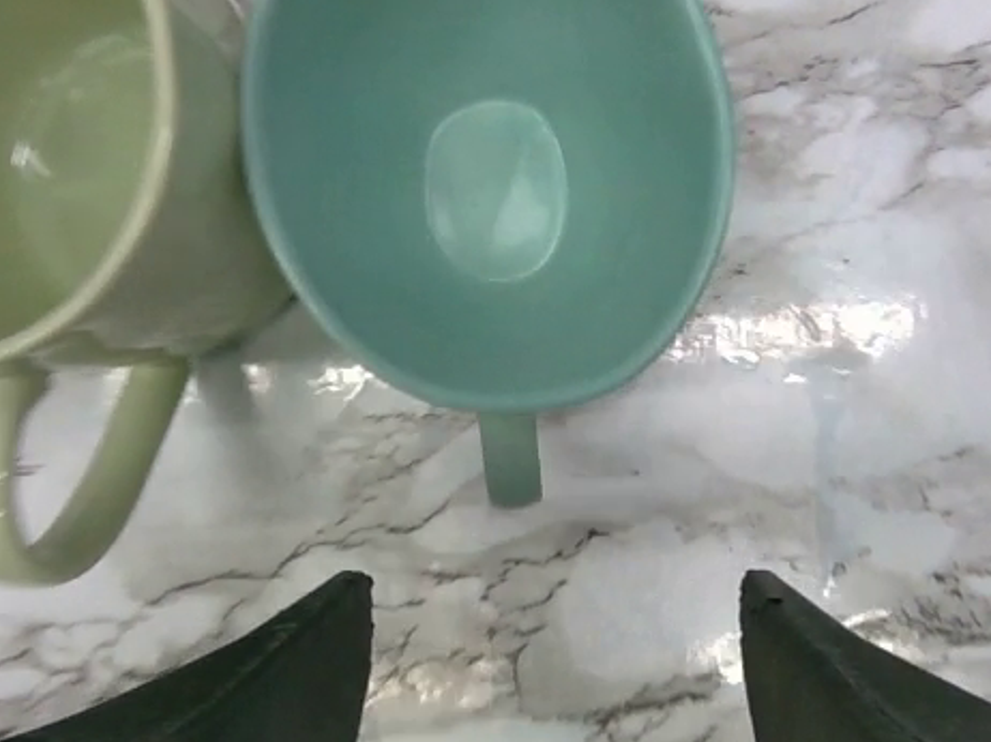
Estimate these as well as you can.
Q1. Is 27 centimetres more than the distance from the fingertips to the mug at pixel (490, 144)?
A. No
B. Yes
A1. B.

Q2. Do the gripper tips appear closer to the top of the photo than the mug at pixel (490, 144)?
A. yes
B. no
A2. B.

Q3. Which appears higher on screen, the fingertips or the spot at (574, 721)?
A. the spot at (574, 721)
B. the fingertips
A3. B.

